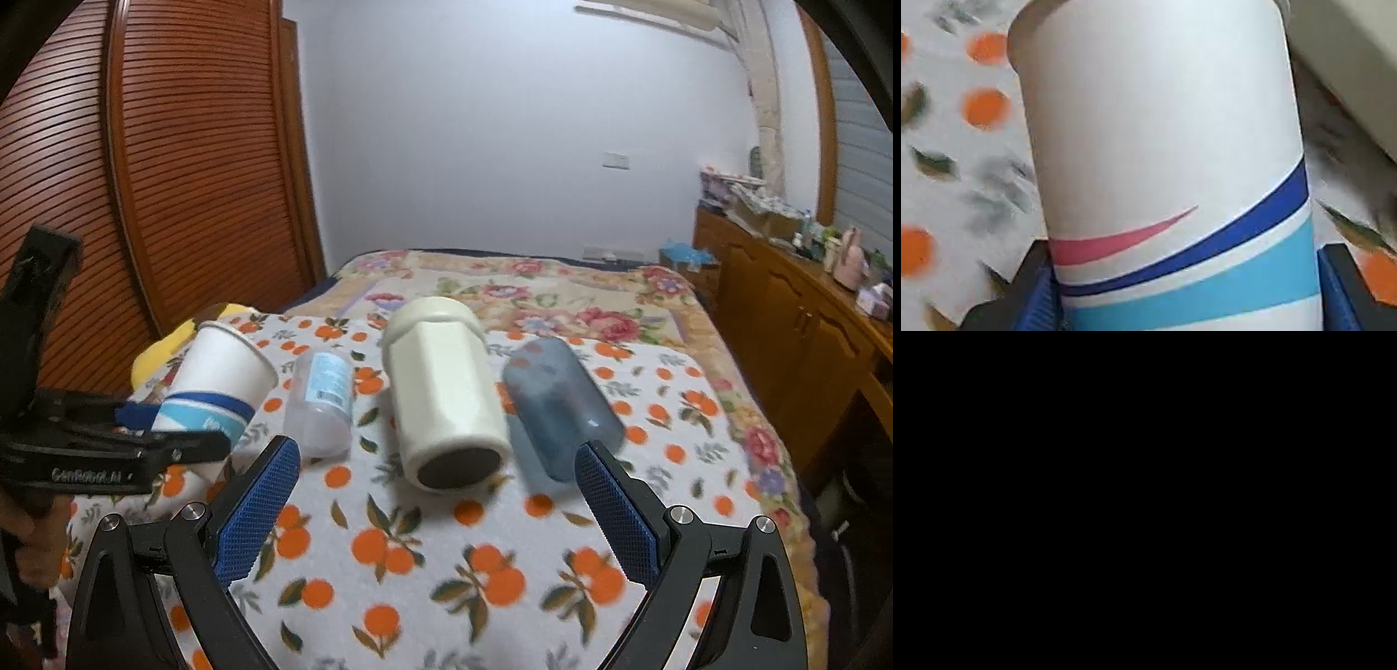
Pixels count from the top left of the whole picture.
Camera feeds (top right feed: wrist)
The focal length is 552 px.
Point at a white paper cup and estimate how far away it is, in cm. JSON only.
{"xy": [1172, 162], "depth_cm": 9.3}
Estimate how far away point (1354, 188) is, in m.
0.23
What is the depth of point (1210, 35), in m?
0.10
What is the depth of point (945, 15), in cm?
25.1
